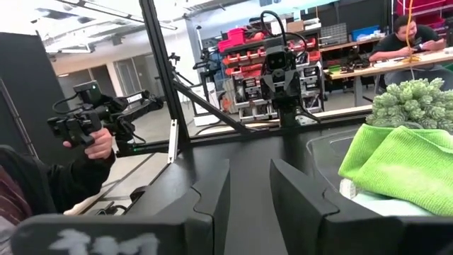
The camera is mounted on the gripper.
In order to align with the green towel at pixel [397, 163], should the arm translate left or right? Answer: I'm going with right.
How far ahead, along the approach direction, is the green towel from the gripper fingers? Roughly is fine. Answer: About 14 cm, forward only.
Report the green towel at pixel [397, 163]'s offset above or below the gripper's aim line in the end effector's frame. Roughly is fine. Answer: It's 8 cm down in the gripper's frame.
